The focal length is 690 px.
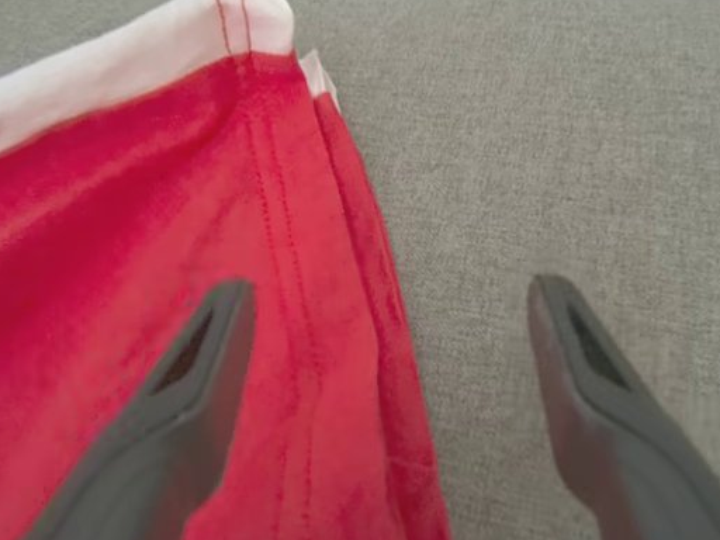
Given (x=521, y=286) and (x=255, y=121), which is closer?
(x=521, y=286)

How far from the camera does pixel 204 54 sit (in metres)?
0.18

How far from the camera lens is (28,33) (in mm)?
231

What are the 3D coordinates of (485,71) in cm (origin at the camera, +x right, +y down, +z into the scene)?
(3.3, -5.3, 18.1)

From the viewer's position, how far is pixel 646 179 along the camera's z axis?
0.15m

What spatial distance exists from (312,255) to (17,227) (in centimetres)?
6.8

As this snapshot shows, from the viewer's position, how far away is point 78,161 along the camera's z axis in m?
0.17

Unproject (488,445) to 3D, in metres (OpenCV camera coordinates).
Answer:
(0.024, 0.032, 0.126)

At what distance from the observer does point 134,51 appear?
172mm

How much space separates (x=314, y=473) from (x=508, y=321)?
0.05 m

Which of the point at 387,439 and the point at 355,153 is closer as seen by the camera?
the point at 387,439

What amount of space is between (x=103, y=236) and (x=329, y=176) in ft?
0.18

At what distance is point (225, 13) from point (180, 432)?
4.93 inches

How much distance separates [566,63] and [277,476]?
12.5 cm

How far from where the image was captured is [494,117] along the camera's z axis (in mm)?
170

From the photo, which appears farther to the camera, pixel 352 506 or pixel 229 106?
pixel 229 106

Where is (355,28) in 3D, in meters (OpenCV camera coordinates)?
(-0.001, -0.070, 0.202)

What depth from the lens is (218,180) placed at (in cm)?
17.0

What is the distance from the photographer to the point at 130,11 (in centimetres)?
23.2

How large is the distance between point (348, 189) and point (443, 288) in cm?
3.7

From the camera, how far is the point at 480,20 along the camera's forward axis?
195 millimetres
